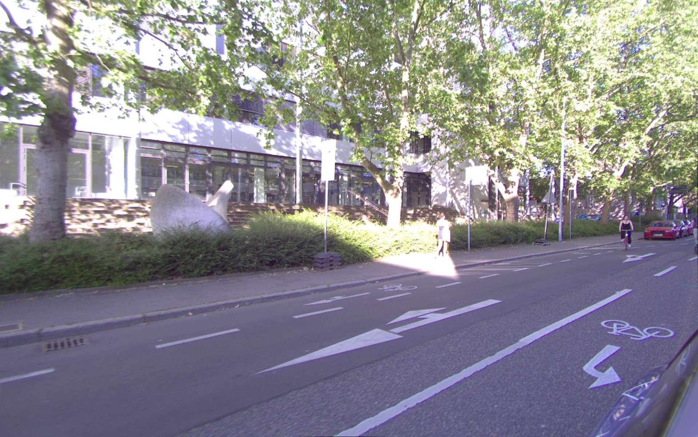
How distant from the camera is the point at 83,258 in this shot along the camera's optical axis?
691cm

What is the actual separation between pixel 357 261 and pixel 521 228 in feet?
37.6

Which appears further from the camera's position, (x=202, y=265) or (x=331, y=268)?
(x=331, y=268)

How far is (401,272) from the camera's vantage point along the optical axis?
32.3 feet

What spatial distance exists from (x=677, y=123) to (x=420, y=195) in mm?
27904

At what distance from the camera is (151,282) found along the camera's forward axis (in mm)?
7550

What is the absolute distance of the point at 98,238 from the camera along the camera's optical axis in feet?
26.5

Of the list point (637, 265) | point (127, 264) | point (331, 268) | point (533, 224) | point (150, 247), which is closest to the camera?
point (127, 264)

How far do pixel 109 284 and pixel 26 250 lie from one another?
4.76 ft

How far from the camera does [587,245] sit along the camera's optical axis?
1956cm

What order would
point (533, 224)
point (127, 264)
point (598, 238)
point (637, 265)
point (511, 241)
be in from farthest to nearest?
1. point (598, 238)
2. point (533, 224)
3. point (511, 241)
4. point (637, 265)
5. point (127, 264)

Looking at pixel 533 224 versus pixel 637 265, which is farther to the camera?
pixel 533 224

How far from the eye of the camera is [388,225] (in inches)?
518

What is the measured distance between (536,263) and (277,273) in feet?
28.2

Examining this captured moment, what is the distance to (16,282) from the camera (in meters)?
6.17

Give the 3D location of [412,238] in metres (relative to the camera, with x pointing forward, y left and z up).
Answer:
(13.13, -2.48, -0.85)

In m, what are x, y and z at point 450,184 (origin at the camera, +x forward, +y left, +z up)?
(30.43, -9.00, 2.44)

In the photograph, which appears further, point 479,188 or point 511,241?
point 479,188

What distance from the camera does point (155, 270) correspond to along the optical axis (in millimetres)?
7737

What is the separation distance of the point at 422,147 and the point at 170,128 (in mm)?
23467

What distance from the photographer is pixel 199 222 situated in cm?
887

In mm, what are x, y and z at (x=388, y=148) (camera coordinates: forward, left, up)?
(12740, -1543, 2247)

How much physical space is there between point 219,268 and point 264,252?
1164 mm
